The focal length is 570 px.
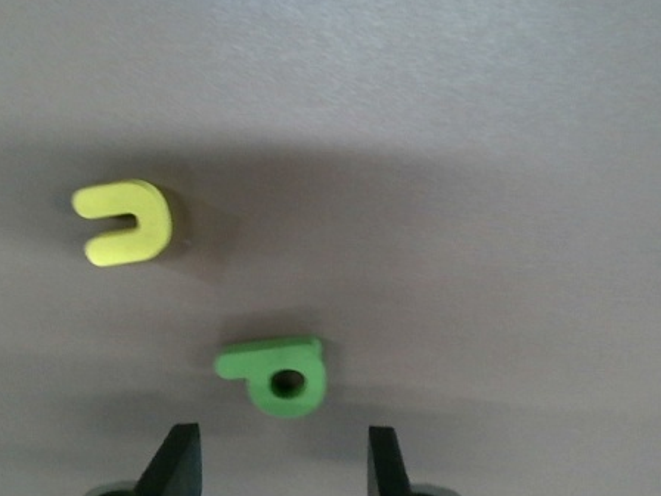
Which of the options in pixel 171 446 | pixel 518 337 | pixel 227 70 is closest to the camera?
pixel 171 446

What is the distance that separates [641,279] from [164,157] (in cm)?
15.2

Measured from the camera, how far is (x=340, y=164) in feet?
0.55

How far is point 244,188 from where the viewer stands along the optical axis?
0.557ft

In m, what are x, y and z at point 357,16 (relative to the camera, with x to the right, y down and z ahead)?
(0.008, -0.064, 0.159)

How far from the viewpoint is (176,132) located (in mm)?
166

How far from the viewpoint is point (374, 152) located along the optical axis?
168 millimetres

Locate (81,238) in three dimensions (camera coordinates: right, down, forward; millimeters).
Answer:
(-76, -3, 172)

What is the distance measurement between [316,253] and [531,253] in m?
0.07

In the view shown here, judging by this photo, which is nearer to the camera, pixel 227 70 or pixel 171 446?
pixel 171 446

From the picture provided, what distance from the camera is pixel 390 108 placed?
165 millimetres

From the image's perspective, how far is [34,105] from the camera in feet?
0.53

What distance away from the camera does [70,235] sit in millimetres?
172

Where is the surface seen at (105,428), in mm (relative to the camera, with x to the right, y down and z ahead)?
(-75, 60, 188)

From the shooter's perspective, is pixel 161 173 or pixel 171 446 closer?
pixel 171 446

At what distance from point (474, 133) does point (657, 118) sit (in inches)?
2.14

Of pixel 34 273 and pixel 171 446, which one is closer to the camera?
pixel 171 446

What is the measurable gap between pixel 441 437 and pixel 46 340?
13.3cm

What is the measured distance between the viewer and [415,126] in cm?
16.7

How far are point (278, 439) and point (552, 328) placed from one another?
0.10 m

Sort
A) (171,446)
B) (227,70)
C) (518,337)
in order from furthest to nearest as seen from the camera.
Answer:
(518,337)
(227,70)
(171,446)

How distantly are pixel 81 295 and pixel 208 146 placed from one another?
0.06 meters

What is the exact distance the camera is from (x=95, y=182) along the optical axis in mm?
168
